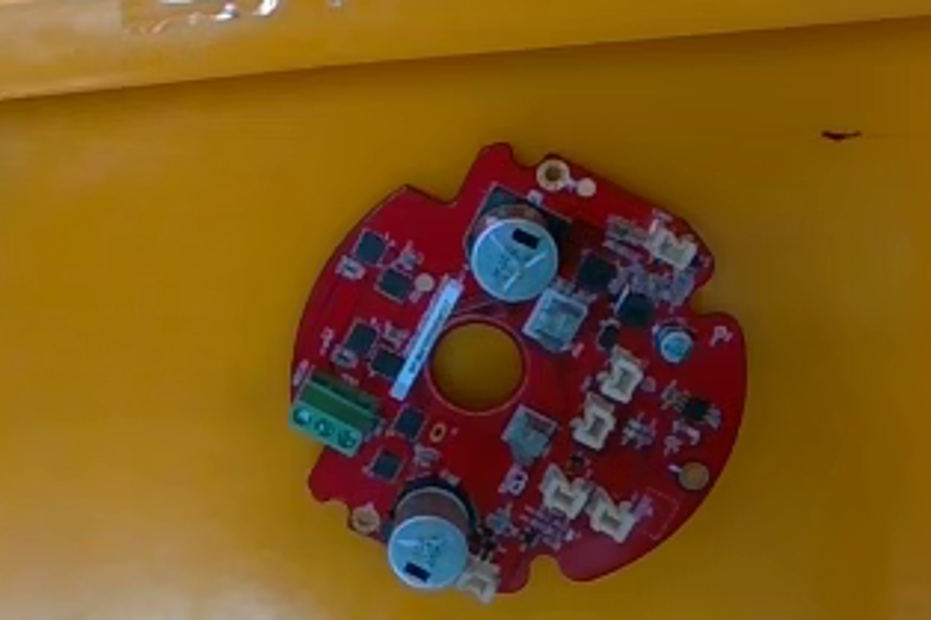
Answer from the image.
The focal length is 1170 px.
(1) Edge to edge, how wide is the round red circuit board?
A. 9.1 cm
B. 6.3 cm
Solution: A.
(2) Guess how far the round red circuit board is from the lens.
A. 16.0 cm
B. 23.6 cm
Solution: B.
